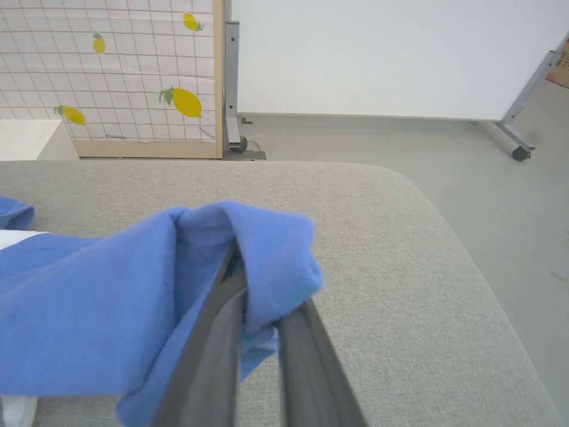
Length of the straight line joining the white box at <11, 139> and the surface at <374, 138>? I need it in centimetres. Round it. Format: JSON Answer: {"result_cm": 118}
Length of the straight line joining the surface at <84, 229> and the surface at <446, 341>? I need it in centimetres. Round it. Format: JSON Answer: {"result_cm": 38}
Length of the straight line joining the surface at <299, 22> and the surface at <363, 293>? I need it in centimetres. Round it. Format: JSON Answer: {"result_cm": 84}
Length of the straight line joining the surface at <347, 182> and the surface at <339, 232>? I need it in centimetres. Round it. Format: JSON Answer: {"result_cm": 10}
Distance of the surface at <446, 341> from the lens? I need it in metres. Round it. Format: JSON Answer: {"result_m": 0.30}
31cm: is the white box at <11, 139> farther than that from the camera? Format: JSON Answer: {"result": true}
